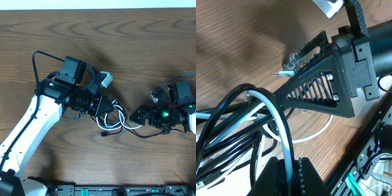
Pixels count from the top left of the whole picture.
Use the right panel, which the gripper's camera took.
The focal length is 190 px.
[INFO] the surface at <362, 29> depth (cm): 18
[INFO] lens-to-surface at <355, 124> distance (cm): 42
[INFO] camera range to the surface at <343, 101> (cm): 17
[INFO] closer to viewer the surface at <202, 34> vs the surface at <319, 79>: surface at <319, 79>
